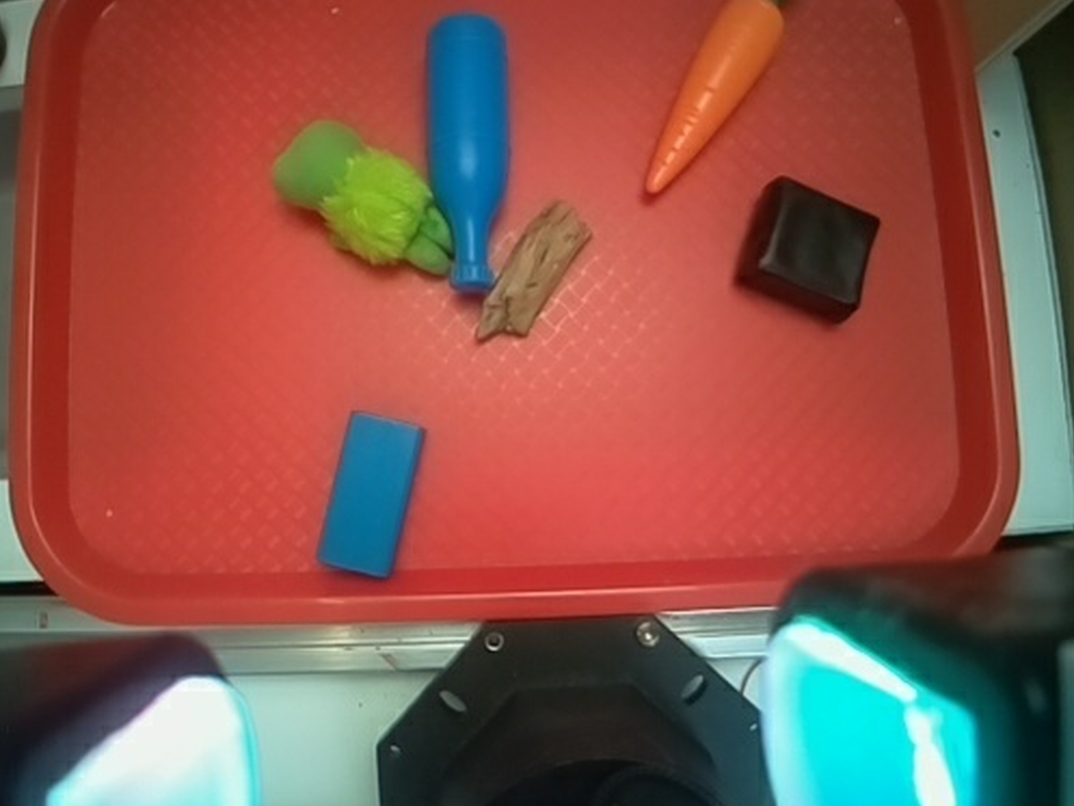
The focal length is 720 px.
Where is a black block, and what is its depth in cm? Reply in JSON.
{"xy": [809, 249], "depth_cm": 26.9}
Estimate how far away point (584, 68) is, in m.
0.29
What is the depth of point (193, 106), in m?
0.29
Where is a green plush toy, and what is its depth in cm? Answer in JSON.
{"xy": [361, 199], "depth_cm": 25.8}
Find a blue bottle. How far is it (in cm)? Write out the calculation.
Position in the image: (470, 137)
Edge pixels: (468, 14), (468, 292)
Apparent span = 292 - 14 = 278 px
Real span ≈ 10.9 cm
Depth = focal length × real span / apparent span = 720 × 10.9 / 278 = 28.2 cm
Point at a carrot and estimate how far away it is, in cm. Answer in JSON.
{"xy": [722, 74], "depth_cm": 27.9}
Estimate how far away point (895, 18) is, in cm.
30.1
